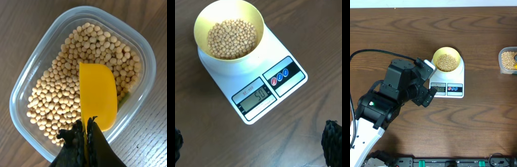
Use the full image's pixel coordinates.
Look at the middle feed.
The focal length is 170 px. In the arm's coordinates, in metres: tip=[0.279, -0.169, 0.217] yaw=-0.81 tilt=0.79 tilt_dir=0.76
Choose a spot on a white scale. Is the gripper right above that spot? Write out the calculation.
White scale: pixel (286, 75)
Going straight down, the gripper lands at: (251, 133)
Error right in the image ≈ 0.067 m
Error up in the image ≈ 0.106 m
Image right, in the arm's axes = (cos(yaw), sin(yaw)) = (cos(-0.81), sin(-0.81)) = (0.689, -0.724)
Image up, in the arm's axes = (-sin(yaw), cos(yaw)) = (0.724, 0.689)
Move = error right × image right + error up × image up = 0.067 × (0.689, -0.724) + 0.106 × (0.724, 0.689) = (0.123, 0.025) m
New position = tip + move = (0.279, -0.169) + (0.123, 0.025) = (0.402, -0.144) m
Distance to move = √(0.123² + 0.025²) = 0.126 m
Lined up (within 0.02 m)? 0.126 ≥ 0.02, so no
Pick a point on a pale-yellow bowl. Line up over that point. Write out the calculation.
Pale-yellow bowl: pixel (203, 20)
Going straight down, the gripper lands at: (251, 133)
Error right in the image ≈ -0.086 m
Error up in the image ≈ 0.190 m
Image right, in the arm's axes = (cos(yaw), sin(yaw)) = (cos(-0.81), sin(-0.81)) = (0.689, -0.724)
Image up, in the arm's axes = (-sin(yaw), cos(yaw)) = (0.724, 0.689)
Move = error right × image right + error up × image up = -0.086 × (0.689, -0.724) + 0.190 × (0.724, 0.689) = (0.078, 0.193) m
New position = tip + move = (0.279, -0.169) + (0.078, 0.193) = (0.357, 0.024) m
Distance to move = √(0.078² + 0.193²) = 0.208 m
Lined up before the move (within 0.02 m)? 0.208 ≥ 0.02, so no
